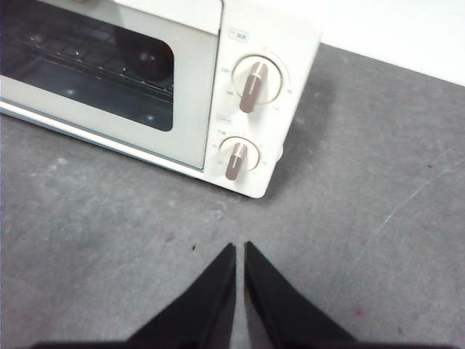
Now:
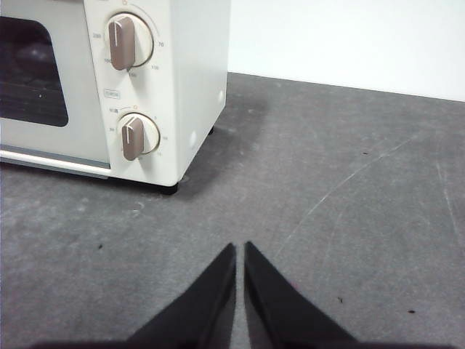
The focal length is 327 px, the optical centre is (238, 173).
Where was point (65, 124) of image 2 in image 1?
[169, 130]
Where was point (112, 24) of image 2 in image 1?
[252, 76]
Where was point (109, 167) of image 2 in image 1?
[201, 171]
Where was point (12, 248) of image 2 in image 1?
[119, 241]
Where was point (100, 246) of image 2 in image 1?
[193, 248]
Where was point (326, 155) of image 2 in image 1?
[392, 164]
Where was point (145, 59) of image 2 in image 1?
[268, 100]
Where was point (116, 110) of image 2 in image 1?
[224, 133]
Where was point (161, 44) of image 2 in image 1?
[289, 92]
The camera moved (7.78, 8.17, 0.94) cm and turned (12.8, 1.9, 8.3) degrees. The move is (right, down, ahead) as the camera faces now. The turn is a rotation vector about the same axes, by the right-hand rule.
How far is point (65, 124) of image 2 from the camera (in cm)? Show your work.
In image 1: (169, 130)
Lens distortion: small
Corrected for the turn = (169, 130) rotated by (-12.8, -1.9, -8.3) degrees = (157, 214)
Disparity in x = 157 - 65 = 92 px
Pixels from centre = 157 - 238 = -81 px
Depth = (focal length · move right - pixels from centre · move ahead) / disparity = (327 · 7.78 - (-81) · 0.94) / 92 = (2544.06 - (-76.14)) / 92 = 2620.2 / 92 = 28.5 cm
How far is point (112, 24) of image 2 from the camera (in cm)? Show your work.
In image 1: (252, 76)
Lens distortion: small
Corrected for the turn = (252, 76) rotated by (-12.8, -1.9, -8.3) degrees = (232, 151)
Disparity in y = 151 - 24 = 127 px
Pixels from centre = 151 - 173 = -22 px
Depth = (focal length · move down - pixels from centre · move ahead) / disparity = (327 · 8.17 - (-22) · 0.94) / 127 = (2671.59 - (-20.68)) / 127 = 2692.27 / 127 = 21.2 cm
